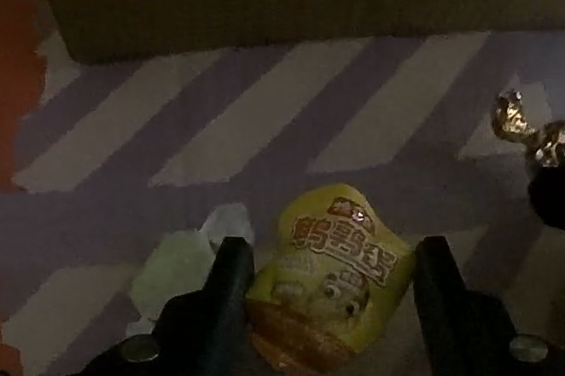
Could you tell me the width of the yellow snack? About 3 cm
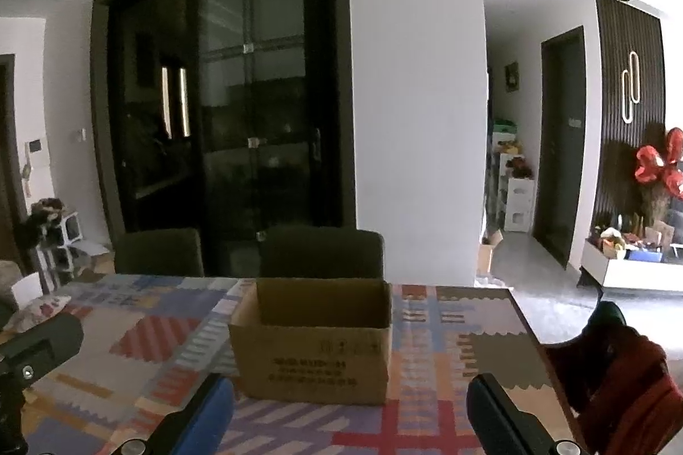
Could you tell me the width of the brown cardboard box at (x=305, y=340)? About 23 cm
